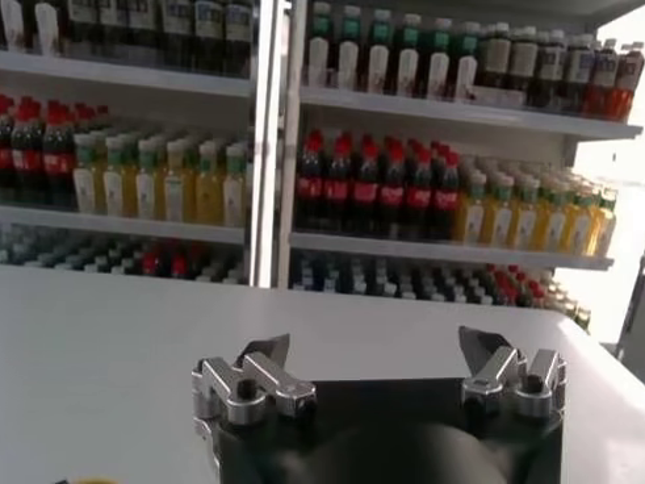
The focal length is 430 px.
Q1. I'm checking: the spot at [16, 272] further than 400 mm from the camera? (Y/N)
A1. Y

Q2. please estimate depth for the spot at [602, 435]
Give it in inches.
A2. It's 14 in away.

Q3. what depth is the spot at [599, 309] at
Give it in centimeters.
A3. It's roughly 179 cm from the lens.

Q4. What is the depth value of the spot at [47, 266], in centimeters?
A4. It's 122 cm away.

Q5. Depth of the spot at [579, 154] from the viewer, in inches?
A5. It's 54 in away.

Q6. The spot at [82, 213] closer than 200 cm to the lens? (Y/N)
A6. Y

